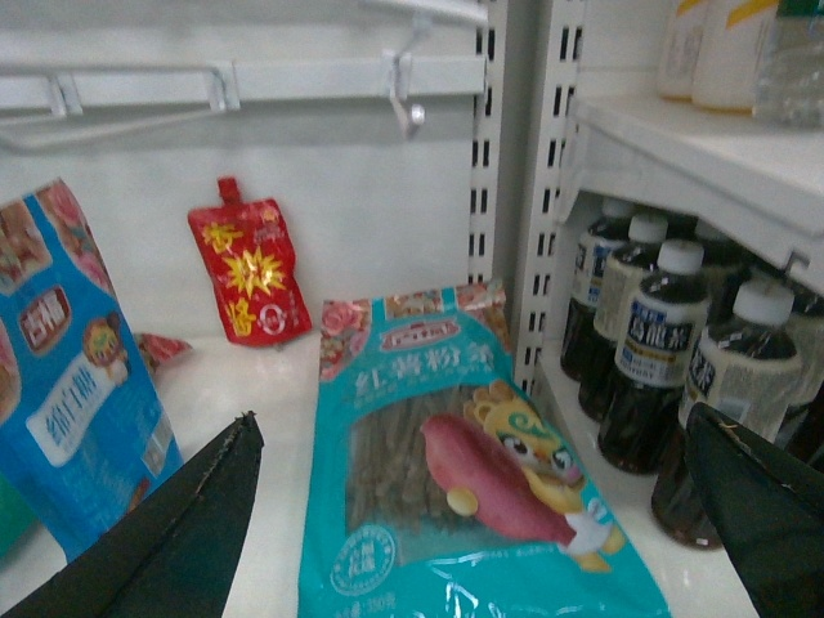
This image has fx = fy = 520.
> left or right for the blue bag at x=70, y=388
Left
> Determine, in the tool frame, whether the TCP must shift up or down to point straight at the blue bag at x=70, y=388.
Down
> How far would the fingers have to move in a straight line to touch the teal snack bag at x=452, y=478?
About 25.0 cm
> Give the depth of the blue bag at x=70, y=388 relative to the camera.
About 28.6 cm
